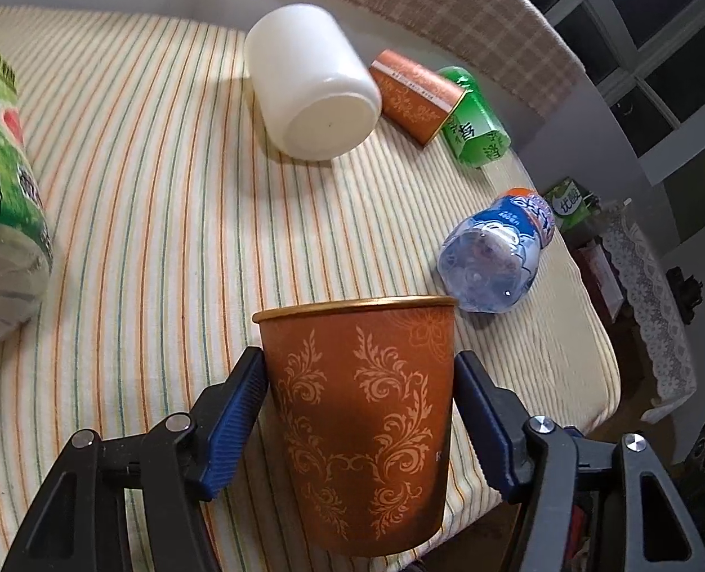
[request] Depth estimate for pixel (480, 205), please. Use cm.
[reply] 32.8 cm
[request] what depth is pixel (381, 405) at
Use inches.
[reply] 3.4 in
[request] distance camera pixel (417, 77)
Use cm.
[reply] 25.8 cm
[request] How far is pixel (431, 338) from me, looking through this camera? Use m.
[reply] 0.093 m
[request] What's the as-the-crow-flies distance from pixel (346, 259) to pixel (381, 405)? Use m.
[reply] 0.120 m
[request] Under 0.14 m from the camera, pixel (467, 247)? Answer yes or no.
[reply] no
